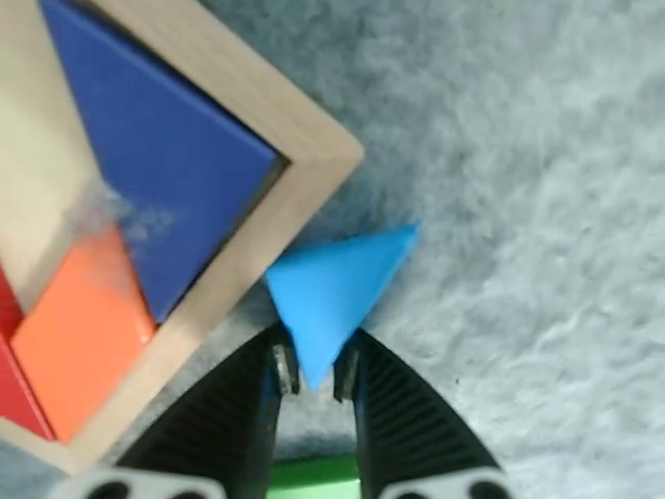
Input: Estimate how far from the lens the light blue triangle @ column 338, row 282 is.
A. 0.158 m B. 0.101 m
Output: B
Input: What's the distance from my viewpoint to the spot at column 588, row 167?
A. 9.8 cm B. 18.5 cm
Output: A
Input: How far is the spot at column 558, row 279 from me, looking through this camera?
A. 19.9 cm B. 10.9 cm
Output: B
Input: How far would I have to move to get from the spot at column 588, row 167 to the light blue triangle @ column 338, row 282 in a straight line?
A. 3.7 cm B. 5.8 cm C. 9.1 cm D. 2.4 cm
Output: B
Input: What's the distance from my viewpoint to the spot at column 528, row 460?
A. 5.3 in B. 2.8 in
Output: A
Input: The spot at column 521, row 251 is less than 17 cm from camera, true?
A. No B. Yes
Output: B
